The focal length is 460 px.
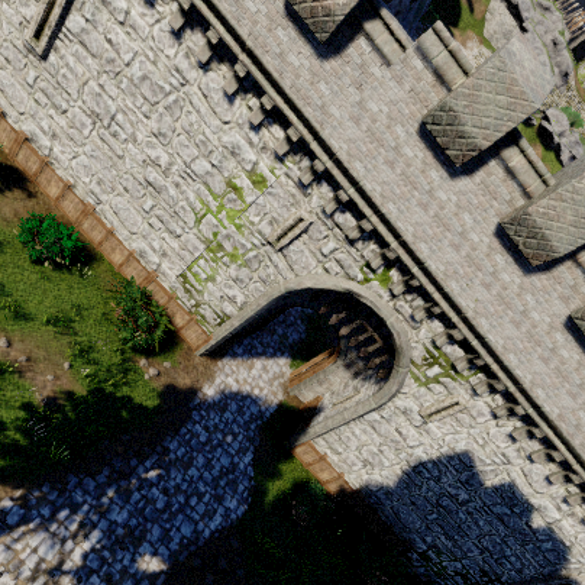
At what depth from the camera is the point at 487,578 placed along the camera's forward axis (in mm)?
17607

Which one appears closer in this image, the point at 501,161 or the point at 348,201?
the point at 501,161

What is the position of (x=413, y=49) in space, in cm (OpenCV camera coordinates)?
(251, -510, 1072)

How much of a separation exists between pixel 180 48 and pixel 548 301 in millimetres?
11369

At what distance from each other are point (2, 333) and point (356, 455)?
12326 millimetres

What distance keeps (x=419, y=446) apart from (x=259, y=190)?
997cm

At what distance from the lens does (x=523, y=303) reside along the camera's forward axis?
12318mm

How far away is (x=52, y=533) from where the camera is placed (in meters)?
9.97

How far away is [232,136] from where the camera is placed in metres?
13.1

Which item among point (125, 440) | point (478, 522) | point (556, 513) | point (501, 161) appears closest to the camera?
point (501, 161)

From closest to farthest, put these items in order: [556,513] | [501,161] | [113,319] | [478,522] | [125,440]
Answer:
[501,161]
[125,440]
[113,319]
[556,513]
[478,522]

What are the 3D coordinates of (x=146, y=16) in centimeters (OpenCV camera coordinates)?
(-381, -706, 1242)

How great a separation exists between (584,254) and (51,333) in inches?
547

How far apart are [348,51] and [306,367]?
12.1 meters

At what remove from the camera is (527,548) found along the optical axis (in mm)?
16382

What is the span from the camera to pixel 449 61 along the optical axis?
10.7 m

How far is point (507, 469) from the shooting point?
15.2m

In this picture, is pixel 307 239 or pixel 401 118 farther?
pixel 307 239

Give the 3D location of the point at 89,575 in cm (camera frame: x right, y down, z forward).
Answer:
(-484, 673, 1002)

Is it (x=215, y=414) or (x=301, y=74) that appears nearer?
(x=301, y=74)

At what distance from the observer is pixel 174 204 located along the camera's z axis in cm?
1452

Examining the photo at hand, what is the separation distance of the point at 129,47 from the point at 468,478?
16.9 metres

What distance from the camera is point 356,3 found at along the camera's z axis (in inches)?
403
